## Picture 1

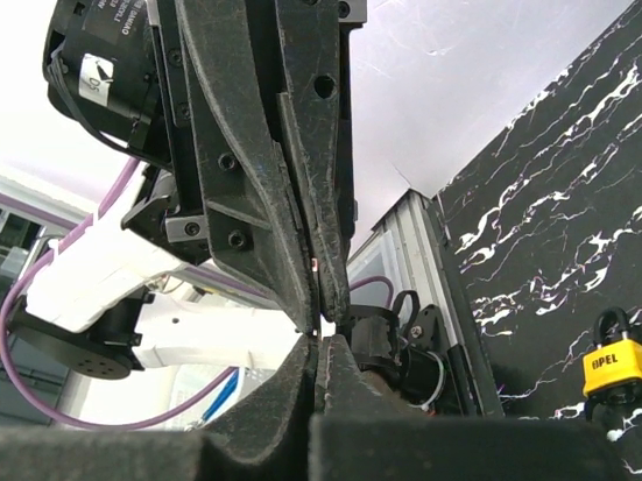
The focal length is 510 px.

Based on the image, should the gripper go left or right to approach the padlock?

right

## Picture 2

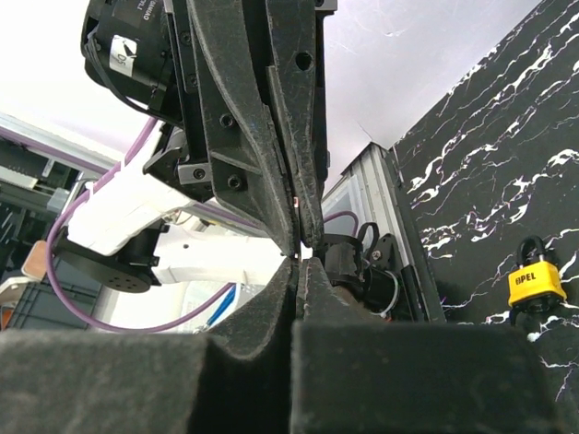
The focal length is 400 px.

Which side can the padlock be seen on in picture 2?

right

